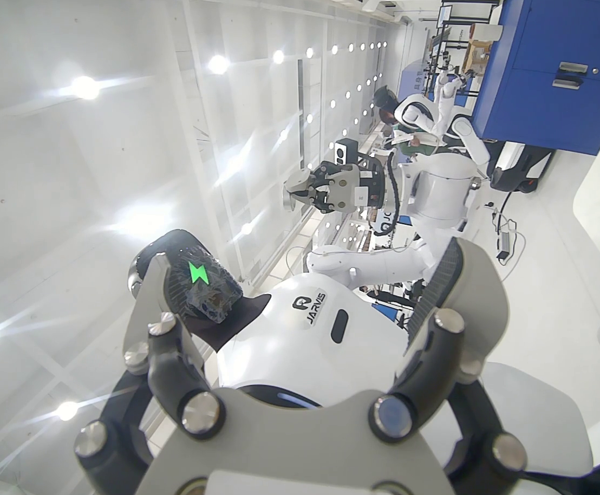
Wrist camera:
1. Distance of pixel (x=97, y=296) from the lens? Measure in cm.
~323.6 centimetres
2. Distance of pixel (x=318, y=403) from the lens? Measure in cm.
~38.3 centimetres
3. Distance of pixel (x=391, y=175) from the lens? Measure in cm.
~39.8 centimetres
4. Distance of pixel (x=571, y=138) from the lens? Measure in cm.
~103.4 centimetres
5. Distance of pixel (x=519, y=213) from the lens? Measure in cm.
~226.9 centimetres
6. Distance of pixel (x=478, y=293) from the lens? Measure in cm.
~8.4 centimetres
